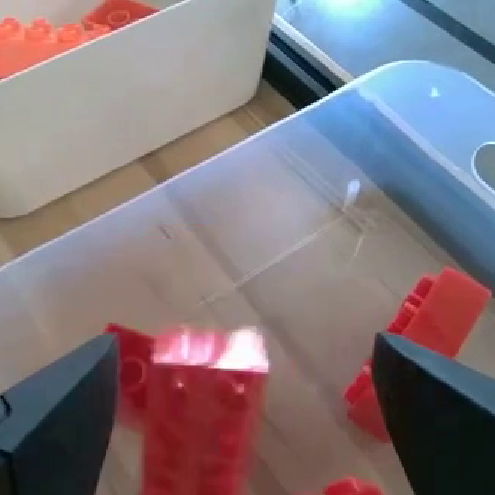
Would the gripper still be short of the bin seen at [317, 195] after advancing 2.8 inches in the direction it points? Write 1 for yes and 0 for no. 1
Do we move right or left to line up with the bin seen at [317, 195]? right
